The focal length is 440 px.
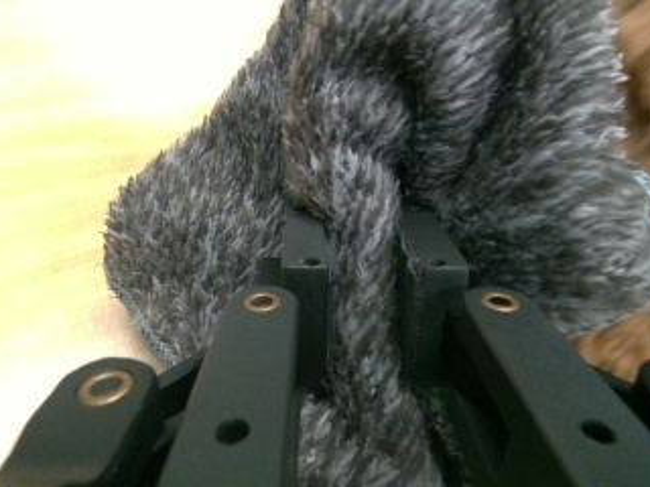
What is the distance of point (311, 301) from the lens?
8.4 centimetres

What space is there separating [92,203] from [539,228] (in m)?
0.16

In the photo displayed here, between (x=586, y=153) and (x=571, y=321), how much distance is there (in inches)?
1.40

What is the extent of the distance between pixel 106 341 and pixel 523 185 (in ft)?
0.45

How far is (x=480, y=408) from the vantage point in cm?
7.3

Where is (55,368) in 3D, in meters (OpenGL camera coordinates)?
(-0.087, -0.040, -0.142)

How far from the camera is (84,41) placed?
0.697 ft

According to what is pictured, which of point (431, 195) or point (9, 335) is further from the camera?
point (9, 335)

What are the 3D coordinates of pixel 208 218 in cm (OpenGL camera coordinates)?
(-3.3, 0.7, -12.3)

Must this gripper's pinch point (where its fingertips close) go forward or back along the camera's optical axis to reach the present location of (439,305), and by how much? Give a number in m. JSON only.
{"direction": "back", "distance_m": 0.028}

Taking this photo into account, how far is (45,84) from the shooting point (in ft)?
0.64

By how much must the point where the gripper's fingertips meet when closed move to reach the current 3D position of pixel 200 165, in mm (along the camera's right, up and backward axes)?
(-47, 25, -19)

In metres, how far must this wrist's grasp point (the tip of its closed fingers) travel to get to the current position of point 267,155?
0.04

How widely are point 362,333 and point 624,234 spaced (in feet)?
0.18

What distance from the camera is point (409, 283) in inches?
3.43

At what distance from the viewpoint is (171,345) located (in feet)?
0.38

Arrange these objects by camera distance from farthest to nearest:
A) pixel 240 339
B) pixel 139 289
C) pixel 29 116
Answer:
pixel 29 116 > pixel 139 289 > pixel 240 339

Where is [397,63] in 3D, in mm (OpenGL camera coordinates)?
(15, 37, -91)

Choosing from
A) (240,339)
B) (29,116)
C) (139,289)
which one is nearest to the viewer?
(240,339)

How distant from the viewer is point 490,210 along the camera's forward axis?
0.10 meters

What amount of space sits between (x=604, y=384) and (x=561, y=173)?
0.05 meters

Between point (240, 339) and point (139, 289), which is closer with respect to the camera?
point (240, 339)

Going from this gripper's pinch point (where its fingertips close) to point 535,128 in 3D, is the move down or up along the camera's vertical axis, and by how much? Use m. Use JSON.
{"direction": "up", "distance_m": 0.026}

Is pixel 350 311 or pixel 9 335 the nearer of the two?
pixel 350 311

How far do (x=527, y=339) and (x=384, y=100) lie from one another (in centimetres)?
5.5

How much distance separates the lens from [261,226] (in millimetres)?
118

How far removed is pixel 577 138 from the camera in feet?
0.29
